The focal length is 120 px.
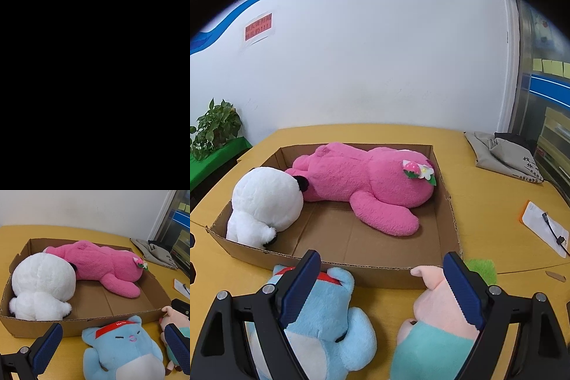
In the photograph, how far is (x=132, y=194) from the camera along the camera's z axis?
717mm

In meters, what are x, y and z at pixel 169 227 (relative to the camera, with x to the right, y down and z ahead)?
(0.674, -0.547, 0.898)

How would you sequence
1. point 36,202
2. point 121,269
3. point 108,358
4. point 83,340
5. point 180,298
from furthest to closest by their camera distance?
point 36,202, point 180,298, point 121,269, point 83,340, point 108,358

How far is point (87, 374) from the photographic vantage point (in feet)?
0.576

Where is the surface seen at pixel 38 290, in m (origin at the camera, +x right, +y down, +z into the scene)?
(-0.109, 0.009, 0.221)

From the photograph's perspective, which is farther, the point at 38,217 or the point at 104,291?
the point at 38,217

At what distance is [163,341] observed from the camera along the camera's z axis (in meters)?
0.286

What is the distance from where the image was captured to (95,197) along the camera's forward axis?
2.333 feet

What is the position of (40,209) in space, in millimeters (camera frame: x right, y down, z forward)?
(-403, -523, 685)

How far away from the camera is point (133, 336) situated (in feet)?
0.635

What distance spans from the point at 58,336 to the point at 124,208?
0.974m

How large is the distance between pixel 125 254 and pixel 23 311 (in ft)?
1.144

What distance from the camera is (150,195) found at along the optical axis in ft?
2.372

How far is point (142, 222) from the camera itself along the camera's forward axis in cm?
89.9

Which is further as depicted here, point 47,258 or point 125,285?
point 125,285

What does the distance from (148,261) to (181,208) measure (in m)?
0.688

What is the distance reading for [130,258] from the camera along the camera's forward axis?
38.9 centimetres

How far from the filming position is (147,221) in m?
0.899

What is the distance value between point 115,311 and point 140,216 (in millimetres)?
889

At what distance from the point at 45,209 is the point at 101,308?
78.7cm

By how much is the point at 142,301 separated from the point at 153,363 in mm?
262

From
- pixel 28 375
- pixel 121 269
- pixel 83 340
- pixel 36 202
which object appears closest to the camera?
pixel 28 375
